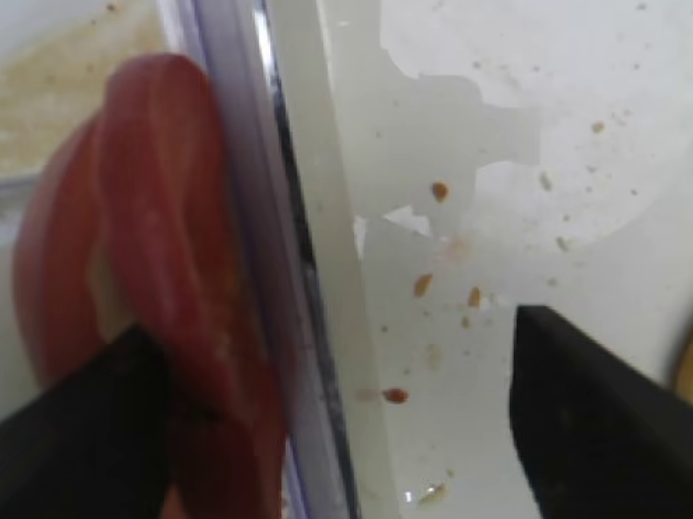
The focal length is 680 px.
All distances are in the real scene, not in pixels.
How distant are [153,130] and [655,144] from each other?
4.42 inches

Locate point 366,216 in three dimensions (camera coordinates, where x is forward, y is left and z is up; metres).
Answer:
(0.157, -0.005, 0.010)

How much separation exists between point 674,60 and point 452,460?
112mm

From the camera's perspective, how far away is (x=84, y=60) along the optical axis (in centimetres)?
14.2

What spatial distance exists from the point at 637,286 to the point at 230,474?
10.6 centimetres

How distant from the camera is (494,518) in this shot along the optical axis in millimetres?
194

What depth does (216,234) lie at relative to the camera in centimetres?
10.7

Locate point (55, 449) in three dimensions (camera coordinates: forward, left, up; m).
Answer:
(0.076, 0.031, -0.020)

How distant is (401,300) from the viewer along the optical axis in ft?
0.545

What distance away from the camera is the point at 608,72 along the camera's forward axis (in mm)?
145

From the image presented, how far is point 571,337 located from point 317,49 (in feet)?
0.256

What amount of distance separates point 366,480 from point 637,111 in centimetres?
11.3

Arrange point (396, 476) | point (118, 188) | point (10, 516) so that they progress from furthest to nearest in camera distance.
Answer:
point (396, 476) > point (118, 188) > point (10, 516)

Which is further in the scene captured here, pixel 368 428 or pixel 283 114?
pixel 368 428

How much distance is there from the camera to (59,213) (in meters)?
0.099

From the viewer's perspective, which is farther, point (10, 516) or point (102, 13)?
point (102, 13)

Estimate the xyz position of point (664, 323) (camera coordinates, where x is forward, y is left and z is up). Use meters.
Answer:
(0.170, -0.077, -0.015)

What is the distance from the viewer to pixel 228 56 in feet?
0.467

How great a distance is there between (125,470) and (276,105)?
0.259ft

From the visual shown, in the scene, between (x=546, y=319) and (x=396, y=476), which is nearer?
(x=546, y=319)

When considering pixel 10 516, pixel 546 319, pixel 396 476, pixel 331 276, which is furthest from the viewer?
pixel 396 476

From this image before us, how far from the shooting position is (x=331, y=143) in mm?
150

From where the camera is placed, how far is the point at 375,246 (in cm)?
16.0
